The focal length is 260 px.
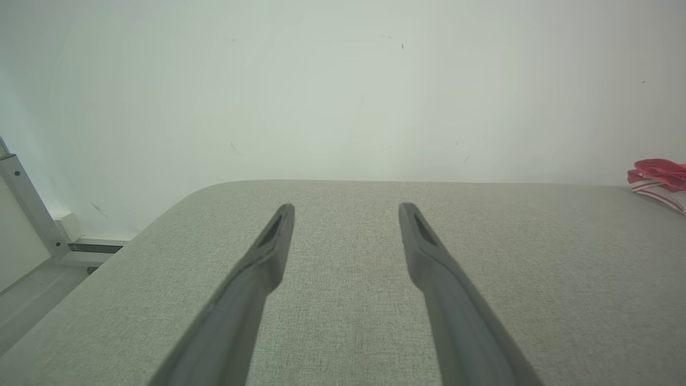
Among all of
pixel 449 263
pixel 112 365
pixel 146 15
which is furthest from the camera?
pixel 146 15

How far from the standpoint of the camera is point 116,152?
2.197 ft

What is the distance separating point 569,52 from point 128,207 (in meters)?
1.20

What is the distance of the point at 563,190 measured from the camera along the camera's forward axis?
46.6cm

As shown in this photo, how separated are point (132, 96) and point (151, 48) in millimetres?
128

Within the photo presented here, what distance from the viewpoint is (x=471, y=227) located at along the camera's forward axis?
34.4 cm

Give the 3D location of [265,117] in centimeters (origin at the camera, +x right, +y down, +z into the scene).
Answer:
(-19.1, -21.3, 62.3)

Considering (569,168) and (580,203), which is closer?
(580,203)

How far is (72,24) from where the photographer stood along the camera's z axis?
0.54m

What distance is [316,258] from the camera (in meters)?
0.30

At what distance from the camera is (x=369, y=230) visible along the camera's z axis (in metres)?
0.34

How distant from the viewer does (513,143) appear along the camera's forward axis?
63.4 centimetres

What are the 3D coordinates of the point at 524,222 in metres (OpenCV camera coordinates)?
(0.251, 0.024, 0.357)

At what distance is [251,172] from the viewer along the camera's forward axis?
2.249 feet

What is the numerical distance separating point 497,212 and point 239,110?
0.58m

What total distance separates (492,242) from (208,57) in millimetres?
666

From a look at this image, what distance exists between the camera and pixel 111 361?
0.20 metres

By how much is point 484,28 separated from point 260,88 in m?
0.50

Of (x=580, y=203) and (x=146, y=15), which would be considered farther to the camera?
(x=146, y=15)

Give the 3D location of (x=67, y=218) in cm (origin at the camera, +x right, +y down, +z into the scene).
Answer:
(-83.1, 3.9, 73.4)

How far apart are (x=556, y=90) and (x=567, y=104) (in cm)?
4.6

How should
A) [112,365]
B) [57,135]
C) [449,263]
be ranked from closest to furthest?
1. [449,263]
2. [112,365]
3. [57,135]

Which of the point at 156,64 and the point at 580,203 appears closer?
the point at 580,203
